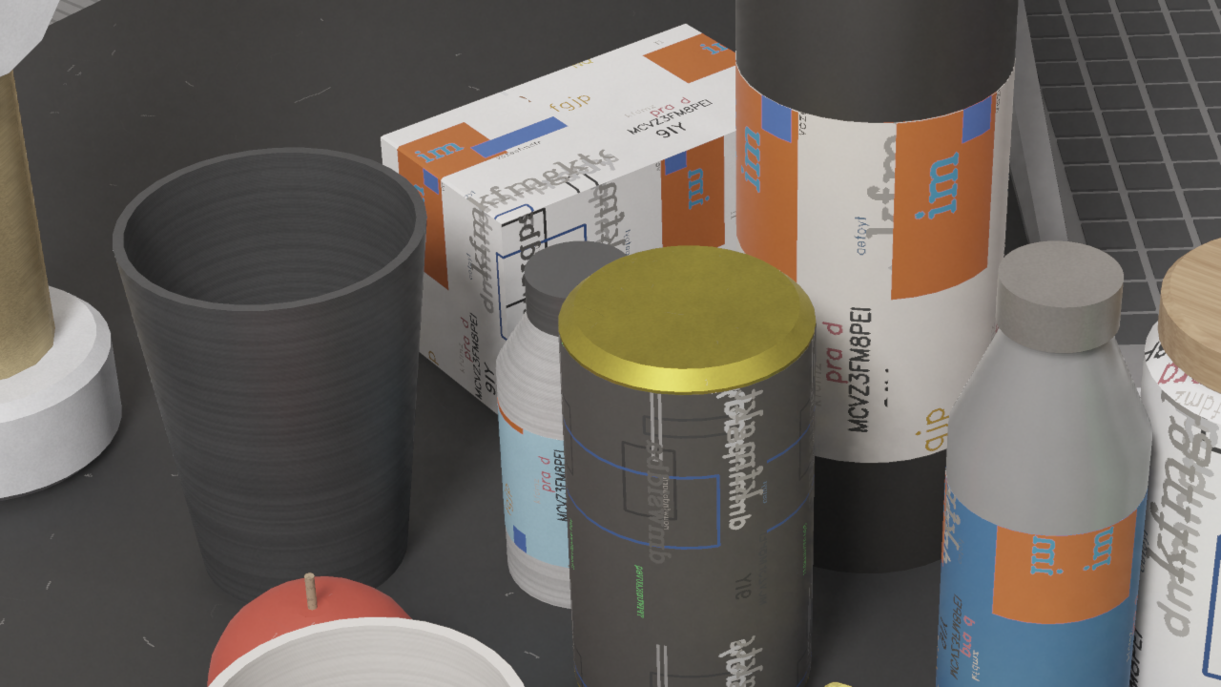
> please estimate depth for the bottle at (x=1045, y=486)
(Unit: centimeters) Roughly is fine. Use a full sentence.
In this image, the depth of the bottle at (x=1045, y=486) is roughly 69 cm.
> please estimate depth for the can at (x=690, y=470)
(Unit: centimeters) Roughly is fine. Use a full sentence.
In this image, the depth of the can at (x=690, y=470) is roughly 71 cm.
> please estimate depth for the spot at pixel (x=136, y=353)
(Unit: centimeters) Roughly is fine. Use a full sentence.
In this image, the depth of the spot at pixel (x=136, y=353) is roughly 93 cm.
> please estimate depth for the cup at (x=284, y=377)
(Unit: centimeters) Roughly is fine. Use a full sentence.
In this image, the depth of the cup at (x=284, y=377) is roughly 76 cm.
